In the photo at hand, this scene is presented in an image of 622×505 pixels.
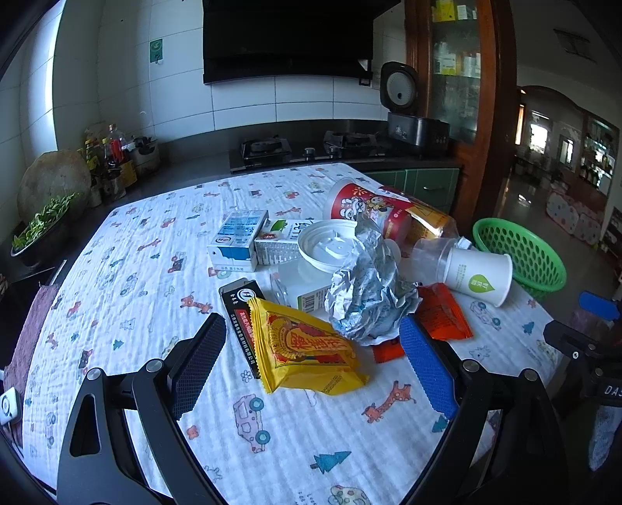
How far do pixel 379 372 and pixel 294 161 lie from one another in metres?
0.807

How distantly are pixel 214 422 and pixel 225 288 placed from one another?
0.533 ft

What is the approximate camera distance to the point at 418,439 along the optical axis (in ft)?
0.452

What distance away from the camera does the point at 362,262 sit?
19.0cm

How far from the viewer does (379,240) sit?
0.195 meters

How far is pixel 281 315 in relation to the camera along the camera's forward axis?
0.624ft

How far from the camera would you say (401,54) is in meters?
1.075

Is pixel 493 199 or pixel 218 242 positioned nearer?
pixel 218 242

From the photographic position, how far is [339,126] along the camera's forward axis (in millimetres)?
1252

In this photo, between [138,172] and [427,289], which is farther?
[138,172]

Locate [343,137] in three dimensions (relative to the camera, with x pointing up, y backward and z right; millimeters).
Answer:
(517, -1002, 138)

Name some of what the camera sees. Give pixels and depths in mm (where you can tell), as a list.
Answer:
- cartoon-print tablecloth (128,272): 318 mm
- white lid (330,244): 282 mm
- yellow snack packet (307,349): 172 mm
- tipped white paper cup (477,274): 235 mm
- red noodle cup (364,206)
- red packet (443,310): 230 mm

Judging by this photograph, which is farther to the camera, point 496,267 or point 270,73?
point 270,73

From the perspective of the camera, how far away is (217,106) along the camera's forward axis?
3.219ft

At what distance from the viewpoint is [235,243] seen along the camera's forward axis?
30.4 centimetres

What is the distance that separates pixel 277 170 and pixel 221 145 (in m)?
0.603

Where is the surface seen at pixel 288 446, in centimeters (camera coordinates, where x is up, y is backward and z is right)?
(-15.6, -14.3, -2.0)

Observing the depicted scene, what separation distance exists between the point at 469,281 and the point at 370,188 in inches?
15.32
